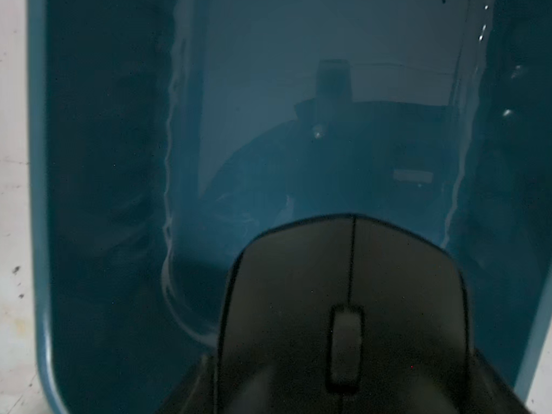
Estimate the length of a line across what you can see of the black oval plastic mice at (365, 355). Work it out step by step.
Real size ≈ 5.4 cm
Edge pixels: (218, 355), (468, 355)
Size in the image = 468 - 218 = 250 px
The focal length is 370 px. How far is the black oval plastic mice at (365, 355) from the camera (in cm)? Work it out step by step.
Distance = focal length · real size / size in the image = 370 · 5.4 / 250 = 8.0 cm
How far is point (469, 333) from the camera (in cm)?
8.1
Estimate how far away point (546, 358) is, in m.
0.195
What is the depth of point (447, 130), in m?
0.168
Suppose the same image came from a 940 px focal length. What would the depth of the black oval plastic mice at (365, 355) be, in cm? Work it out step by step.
Distance = focal length · real size / size in the image = 940 · 5.4 / 250 = 20.3 cm
